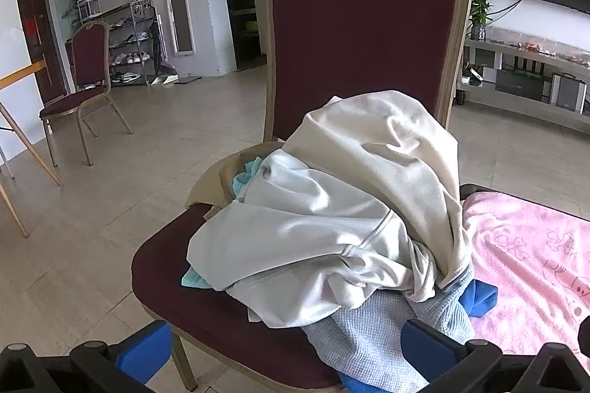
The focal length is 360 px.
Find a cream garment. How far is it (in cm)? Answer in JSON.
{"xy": [303, 245], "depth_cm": 32.9}
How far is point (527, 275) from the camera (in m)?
0.474
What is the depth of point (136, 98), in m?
3.313
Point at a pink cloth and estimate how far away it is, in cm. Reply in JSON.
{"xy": [558, 268], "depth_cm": 47.0}
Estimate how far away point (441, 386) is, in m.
0.073
